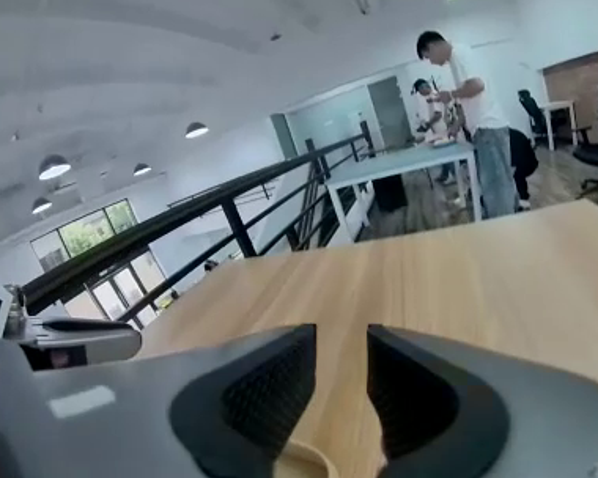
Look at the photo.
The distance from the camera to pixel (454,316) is 30.0 cm.
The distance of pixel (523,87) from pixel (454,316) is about 526.4 cm.
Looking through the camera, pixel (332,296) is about 47.7 cm away.
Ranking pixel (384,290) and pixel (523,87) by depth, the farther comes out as pixel (523,87).
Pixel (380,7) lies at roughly 297.0 cm from the camera.
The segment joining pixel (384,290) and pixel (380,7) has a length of 518.4 cm.
